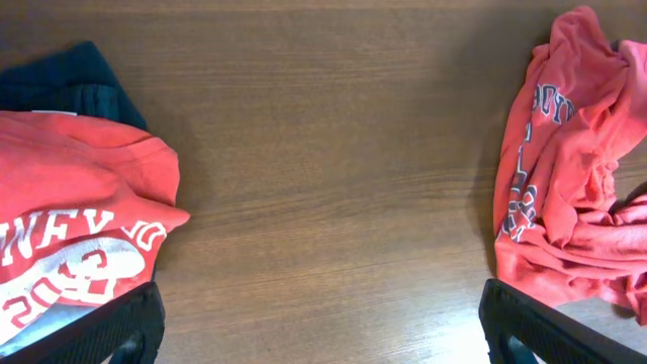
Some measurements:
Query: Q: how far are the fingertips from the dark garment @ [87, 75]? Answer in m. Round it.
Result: 0.39 meters.
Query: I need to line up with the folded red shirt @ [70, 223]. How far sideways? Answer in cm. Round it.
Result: 21 centimeters to the left.
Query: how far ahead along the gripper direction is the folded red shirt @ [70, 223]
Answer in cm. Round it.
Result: 15 centimeters.
